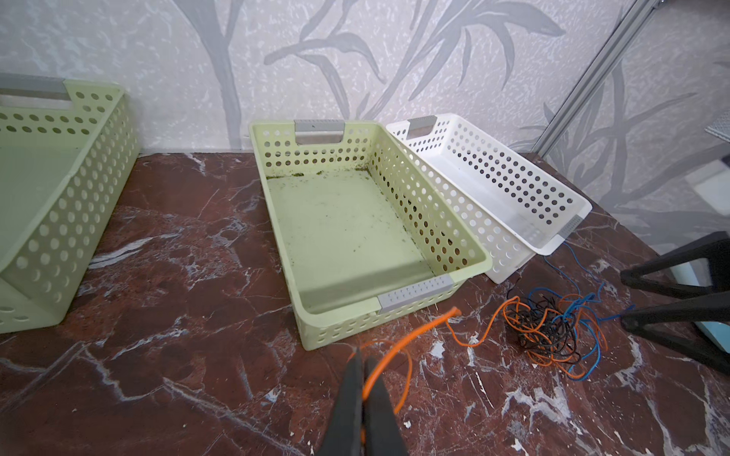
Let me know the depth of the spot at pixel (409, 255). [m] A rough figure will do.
About 0.36 m
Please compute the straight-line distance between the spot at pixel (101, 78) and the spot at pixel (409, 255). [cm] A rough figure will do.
About 48 cm
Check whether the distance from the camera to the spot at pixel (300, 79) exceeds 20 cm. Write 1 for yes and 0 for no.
1
